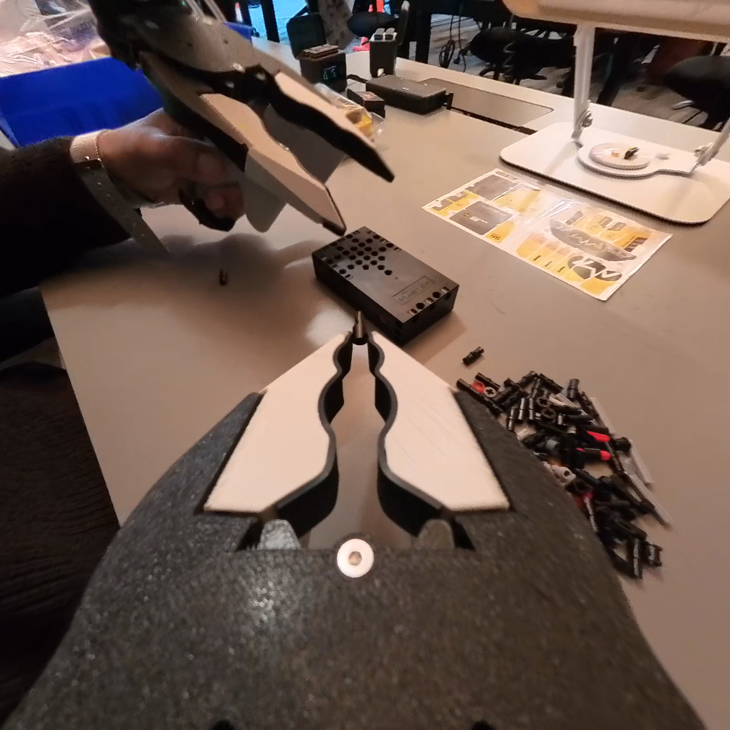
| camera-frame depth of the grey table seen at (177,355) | 21.9 cm |
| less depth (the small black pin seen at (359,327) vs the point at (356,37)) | the small black pin seen at (359,327) |
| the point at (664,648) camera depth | 12.4 cm |
